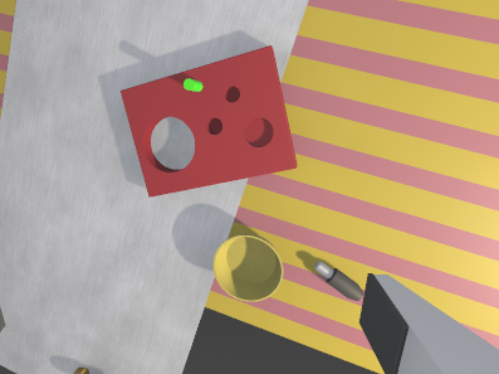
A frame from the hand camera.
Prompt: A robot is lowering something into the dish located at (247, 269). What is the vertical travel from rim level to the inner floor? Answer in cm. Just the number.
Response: 1.8

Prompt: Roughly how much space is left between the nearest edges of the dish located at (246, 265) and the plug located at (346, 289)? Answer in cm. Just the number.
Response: 2.6

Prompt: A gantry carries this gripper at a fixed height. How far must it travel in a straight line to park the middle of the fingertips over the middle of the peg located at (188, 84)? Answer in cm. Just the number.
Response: 8.4

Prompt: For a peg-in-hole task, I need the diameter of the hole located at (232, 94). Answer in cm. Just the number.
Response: 1.2

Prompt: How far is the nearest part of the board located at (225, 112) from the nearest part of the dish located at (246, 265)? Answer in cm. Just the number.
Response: 4.2

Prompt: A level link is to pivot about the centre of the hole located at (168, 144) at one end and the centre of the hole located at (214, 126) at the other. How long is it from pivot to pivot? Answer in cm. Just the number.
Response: 4.0

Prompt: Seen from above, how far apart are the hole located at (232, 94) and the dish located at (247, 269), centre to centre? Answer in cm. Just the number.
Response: 13.2

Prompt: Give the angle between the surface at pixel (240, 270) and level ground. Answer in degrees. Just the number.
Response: 1

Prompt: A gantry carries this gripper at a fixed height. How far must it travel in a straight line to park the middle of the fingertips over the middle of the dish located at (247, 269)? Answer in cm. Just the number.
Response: 7.0

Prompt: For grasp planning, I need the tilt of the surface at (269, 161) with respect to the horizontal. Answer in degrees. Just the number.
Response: 0

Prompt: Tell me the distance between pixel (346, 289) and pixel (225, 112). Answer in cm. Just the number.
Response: 16.1

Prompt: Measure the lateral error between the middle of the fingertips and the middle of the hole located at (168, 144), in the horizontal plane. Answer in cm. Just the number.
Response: 7.8

